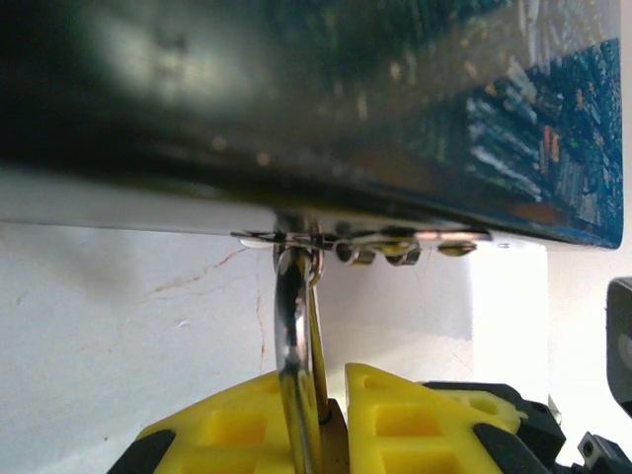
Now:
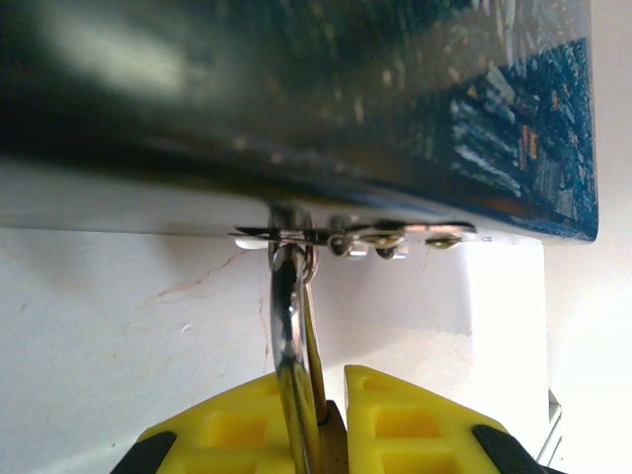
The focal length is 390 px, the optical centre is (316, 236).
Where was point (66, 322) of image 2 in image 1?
[62, 315]
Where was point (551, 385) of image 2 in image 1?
[551, 391]
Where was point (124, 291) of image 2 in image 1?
[121, 286]
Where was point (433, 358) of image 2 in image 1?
[432, 362]
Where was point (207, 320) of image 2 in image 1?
[204, 317]
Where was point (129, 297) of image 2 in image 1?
[126, 292]
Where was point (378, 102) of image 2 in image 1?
moved
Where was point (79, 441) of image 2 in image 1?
[71, 434]
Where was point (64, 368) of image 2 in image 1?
[59, 361]
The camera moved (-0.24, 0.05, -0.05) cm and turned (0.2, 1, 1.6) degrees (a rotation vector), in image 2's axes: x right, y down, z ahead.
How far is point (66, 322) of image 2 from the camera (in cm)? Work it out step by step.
Same point in image 1: (62, 315)
Lens distortion: small
Corrected for the turn = (62, 315) rotated by (-0.2, -1, -1.6) degrees = (54, 325)
Shift in x = 54 - 66 = -12 px
Pixels from centre = 54 - 316 = -262 px
Depth = (focal length * move right - pixels from centre * move ahead) / shift = (390 * (-0.24) - (-262) * (-0.05)) / (-12) = (-93.6 - 13.1) / (-12) = -106.7 / (-12) = 8.9 cm
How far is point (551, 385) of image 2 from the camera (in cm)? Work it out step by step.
Same point in image 1: (551, 391)
Lens distortion: small
Corrected for the turn = (551, 391) rotated by (-0.2, -1, -1.6) degrees = (546, 384)
Shift in x = 546 - 551 = -5 px, too small to triangulate
Depth: about 54.2 cm
